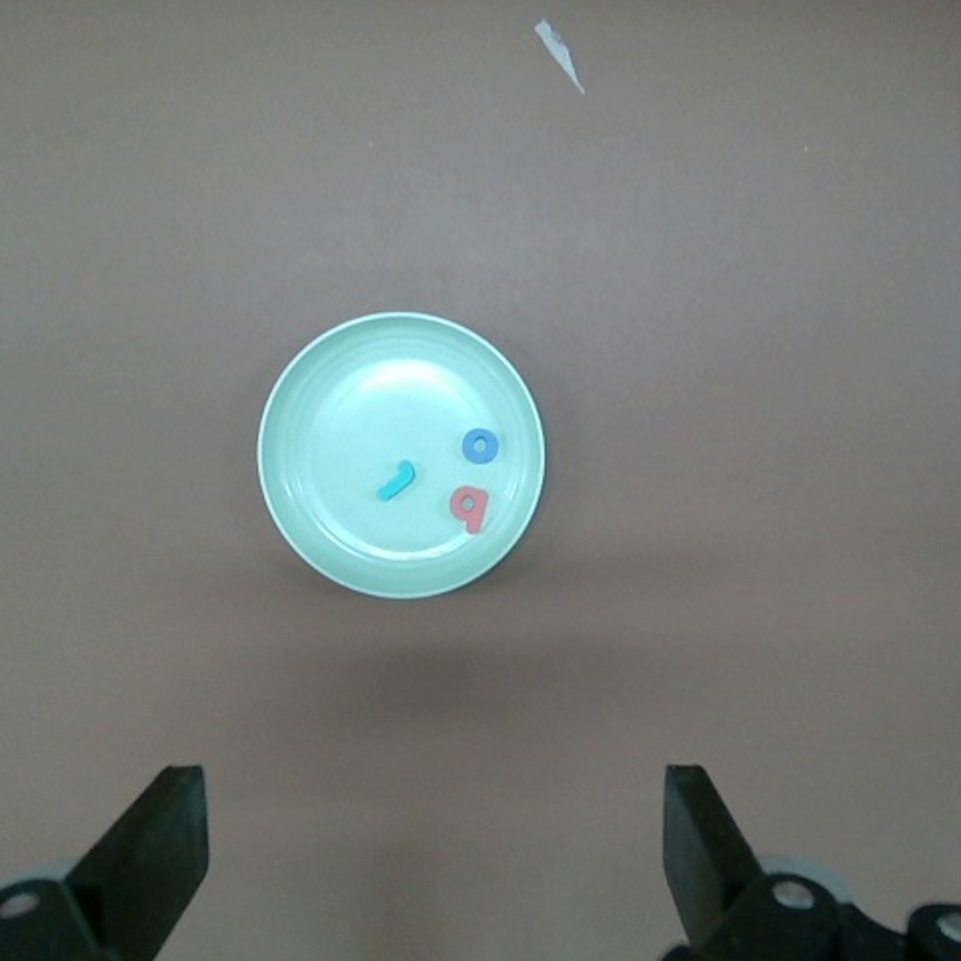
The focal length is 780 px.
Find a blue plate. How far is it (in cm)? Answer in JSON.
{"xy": [403, 461], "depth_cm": 55.2}
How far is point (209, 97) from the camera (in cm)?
52.5
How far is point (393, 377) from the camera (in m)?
0.547
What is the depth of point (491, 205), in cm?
53.8
